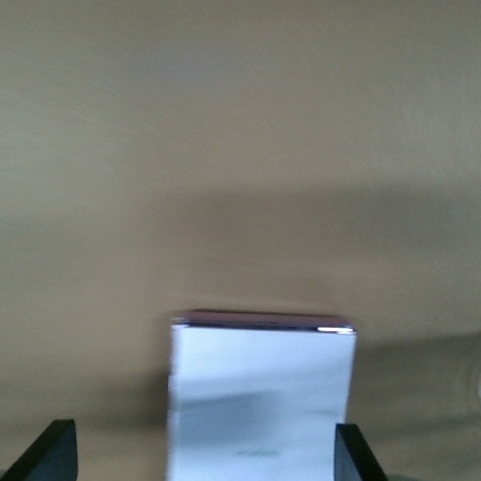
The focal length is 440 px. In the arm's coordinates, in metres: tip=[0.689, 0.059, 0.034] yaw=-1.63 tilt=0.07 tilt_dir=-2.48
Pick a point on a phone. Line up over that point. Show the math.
Phone: pixel (259, 414)
Going straight down, the gripper lands at: (210, 399)
Offset right in the image ≈ 0.022 m
Offset up in the image ≈ -0.009 m
Image right, in the arm's axes = (cos(yaw), sin(yaw)) = (cos(-1.63), sin(-1.63)) = (-0.059, -0.998)
Image up, in the arm's axes = (-sin(yaw), cos(yaw)) = (0.998, -0.059)
Move = offset right * image right + offset up * image up = 0.022 * (-0.059, -0.998) + (-0.009) * (0.998, -0.059) = (-0.010, -0.021) m
New position = tip + move = (0.689, 0.059) + (-0.010, -0.021) = (0.679, 0.038) m
Distance to move = sqrt((-0.010)^2 + (-0.021)^2) = 0.023 m
Lined up to begin with (within 0.02 m)? 0.023 >= 0.02, so no
